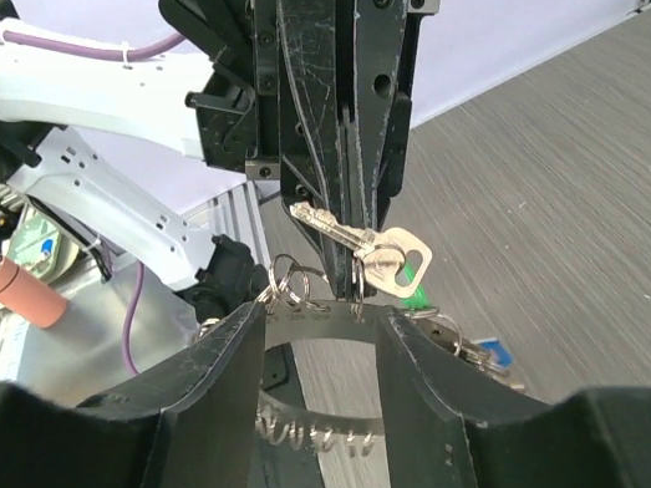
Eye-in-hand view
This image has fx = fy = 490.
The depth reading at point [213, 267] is 53 cm.
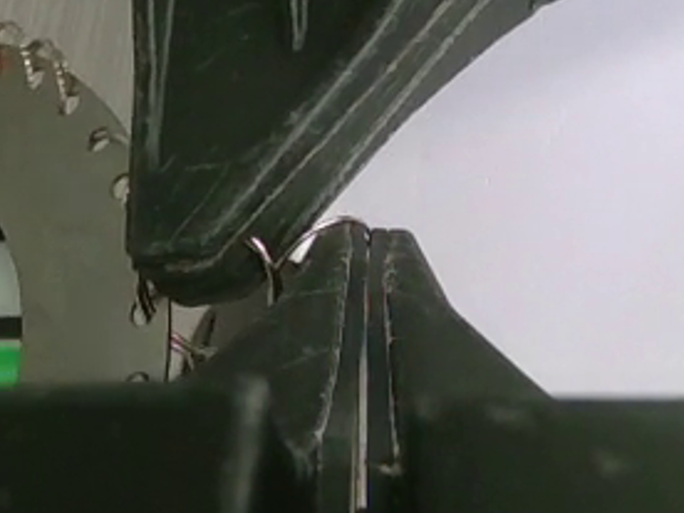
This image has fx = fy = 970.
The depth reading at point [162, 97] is 14 cm.
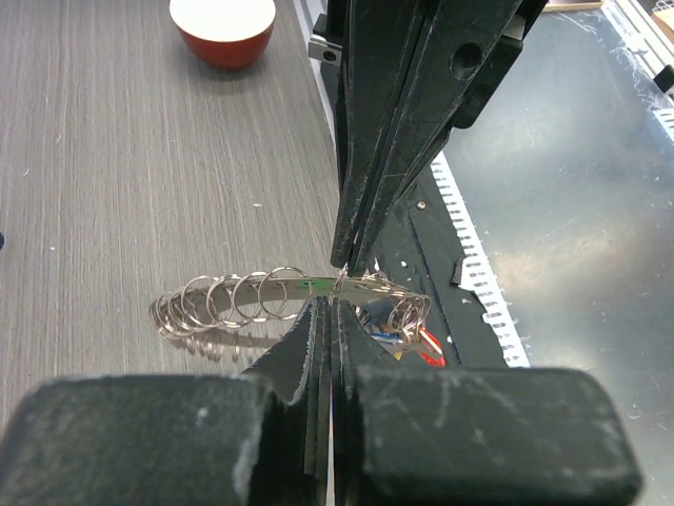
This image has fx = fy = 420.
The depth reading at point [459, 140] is 50 cm.
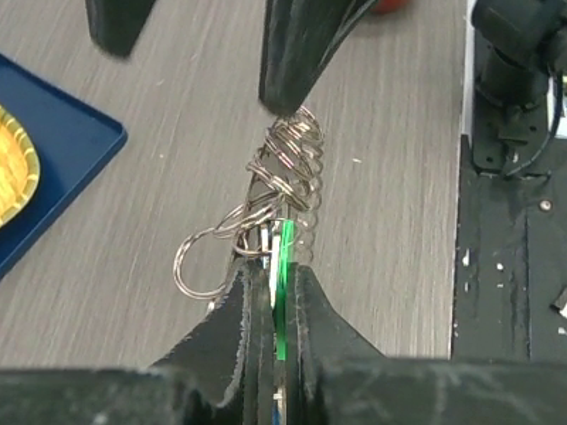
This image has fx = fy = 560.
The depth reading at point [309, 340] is 9 cm.
